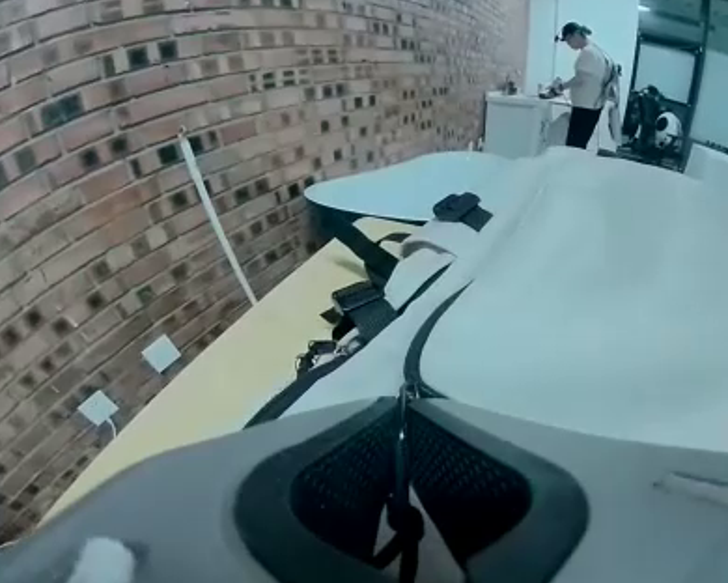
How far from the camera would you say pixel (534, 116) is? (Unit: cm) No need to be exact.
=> About 174 centimetres
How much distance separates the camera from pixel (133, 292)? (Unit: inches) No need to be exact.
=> About 25 inches
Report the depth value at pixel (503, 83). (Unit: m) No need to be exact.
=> About 2.07 metres
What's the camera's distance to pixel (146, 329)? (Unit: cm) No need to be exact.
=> About 68 centimetres
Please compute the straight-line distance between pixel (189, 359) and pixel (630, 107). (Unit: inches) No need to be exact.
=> About 174 inches
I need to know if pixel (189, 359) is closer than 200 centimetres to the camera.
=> Yes
